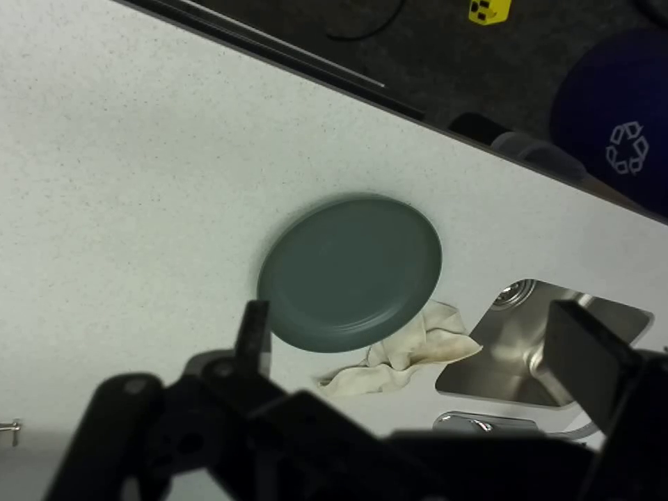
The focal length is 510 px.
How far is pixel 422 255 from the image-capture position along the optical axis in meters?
0.71

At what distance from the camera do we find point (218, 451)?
0.12 m

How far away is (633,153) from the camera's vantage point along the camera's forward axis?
1416mm

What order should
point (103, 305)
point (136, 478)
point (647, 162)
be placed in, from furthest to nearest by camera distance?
point (647, 162)
point (103, 305)
point (136, 478)

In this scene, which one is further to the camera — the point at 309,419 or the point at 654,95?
the point at 654,95

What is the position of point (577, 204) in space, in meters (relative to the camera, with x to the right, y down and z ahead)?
(0.347, -0.066, 0.751)

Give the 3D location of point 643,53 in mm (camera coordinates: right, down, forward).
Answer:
(873, -557, 1498)

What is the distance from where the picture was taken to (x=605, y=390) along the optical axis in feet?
0.43

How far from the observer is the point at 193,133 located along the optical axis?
0.54m

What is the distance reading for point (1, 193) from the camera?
20.37 inches

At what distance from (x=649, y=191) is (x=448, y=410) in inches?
33.80

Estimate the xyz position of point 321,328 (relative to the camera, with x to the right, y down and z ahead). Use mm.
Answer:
(-18, 112, 734)

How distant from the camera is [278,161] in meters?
0.59

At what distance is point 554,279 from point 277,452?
0.82m

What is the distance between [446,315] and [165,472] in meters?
0.72

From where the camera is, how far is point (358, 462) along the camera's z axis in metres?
0.08

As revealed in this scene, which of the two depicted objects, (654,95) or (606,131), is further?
(606,131)

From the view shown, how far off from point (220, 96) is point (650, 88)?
1331 millimetres

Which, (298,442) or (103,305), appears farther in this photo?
(103,305)

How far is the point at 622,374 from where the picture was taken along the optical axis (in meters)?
0.13

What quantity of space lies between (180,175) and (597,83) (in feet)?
4.74

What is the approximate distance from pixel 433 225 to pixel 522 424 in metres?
0.58

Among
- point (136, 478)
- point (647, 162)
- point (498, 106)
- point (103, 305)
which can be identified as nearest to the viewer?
point (136, 478)
